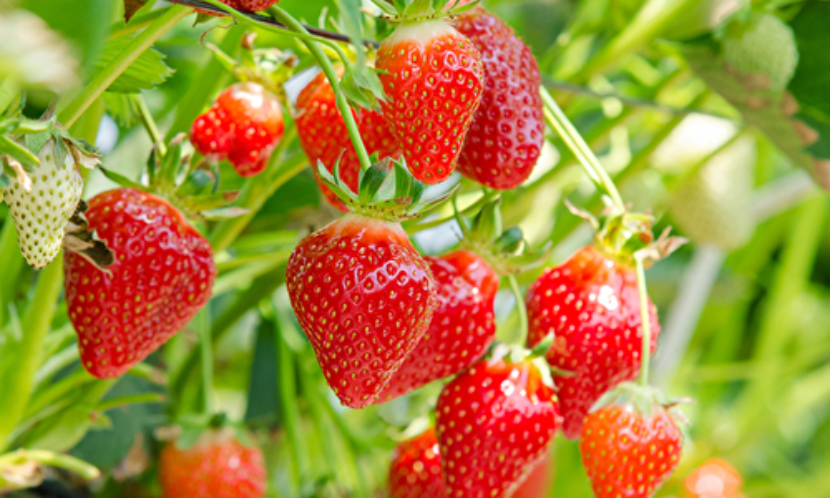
Operator: Is the strawberry located at (x=361, y=302) small enough across to fit a 0.01 m opening?
[A] Yes
[B] No
Robot: [B] No
Operator: Let's figure out how wide the plant stalk located at (x=644, y=322) is.
Robot: 0.002 m
Operator: Compare the depth of the plant stalk located at (x=644, y=322) and the strawberry stem located at (x=332, y=82). Which is farther?
[A] the strawberry stem
[B] the plant stalk
Robot: [B] the plant stalk
Operator: How long would the strawberry calyx located at (x=382, y=191) be if I held it up to a ruler?
[A] 0.015 m
[B] 0.027 m
Robot: [B] 0.027 m
Operator: what depth is the strawberry located at (x=361, y=302) at
[A] 0.261 m
[B] 0.138 m
Robot: [A] 0.261 m
Operator: Range to the strawberry calyx located at (x=382, y=191)?
[A] 0.176 m
[B] 0.364 m
[C] 0.253 m
[D] 0.524 m
Robot: [C] 0.253 m
